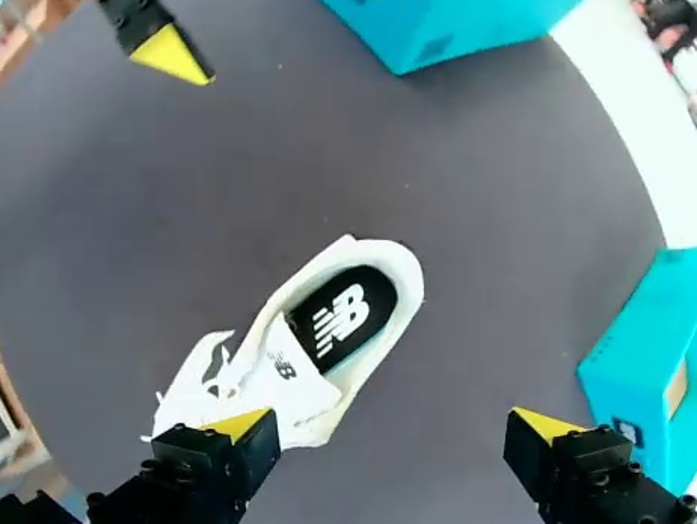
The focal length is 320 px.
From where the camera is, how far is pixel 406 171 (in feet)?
0.983

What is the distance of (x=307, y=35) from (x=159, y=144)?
0.201 m

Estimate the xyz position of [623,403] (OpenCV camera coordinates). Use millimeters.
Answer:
(314, 157, 236)

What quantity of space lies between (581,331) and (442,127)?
29.8 cm

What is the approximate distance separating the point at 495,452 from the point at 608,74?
59.2 cm

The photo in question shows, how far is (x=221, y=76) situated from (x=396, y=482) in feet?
1.560

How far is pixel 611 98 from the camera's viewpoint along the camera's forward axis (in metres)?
0.334

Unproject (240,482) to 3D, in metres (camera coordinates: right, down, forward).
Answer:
(-0.033, 0.059, 0.069)

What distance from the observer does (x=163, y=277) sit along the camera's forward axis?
0.874ft

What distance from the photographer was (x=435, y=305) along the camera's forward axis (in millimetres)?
293

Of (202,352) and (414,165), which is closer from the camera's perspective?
(202,352)

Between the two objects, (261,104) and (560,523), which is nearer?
(560,523)

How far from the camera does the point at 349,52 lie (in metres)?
0.305

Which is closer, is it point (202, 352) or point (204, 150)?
point (202, 352)

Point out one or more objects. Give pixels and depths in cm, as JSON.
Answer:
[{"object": "shoe", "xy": [285, 351], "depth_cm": 17.4}]

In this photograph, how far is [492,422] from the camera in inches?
11.44

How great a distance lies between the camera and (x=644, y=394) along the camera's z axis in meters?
0.198

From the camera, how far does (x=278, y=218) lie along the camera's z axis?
0.283m
